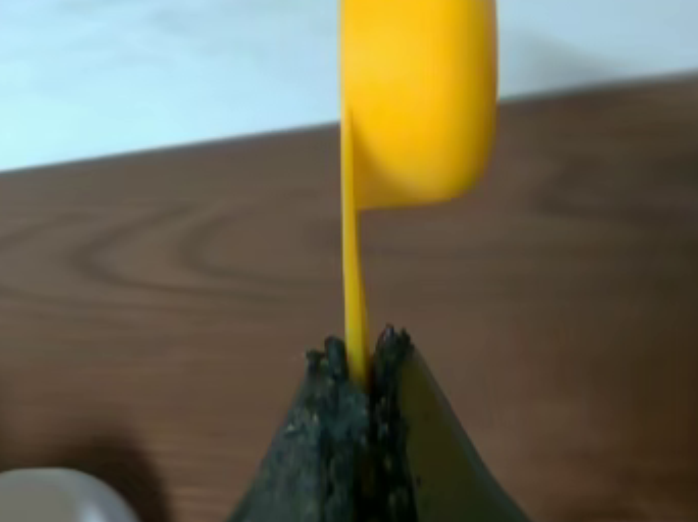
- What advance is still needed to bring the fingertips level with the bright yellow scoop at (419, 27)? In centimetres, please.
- About 4.6 centimetres
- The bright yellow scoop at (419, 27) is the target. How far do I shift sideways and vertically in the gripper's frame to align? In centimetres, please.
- Right 1.3 centimetres / up 4.5 centimetres
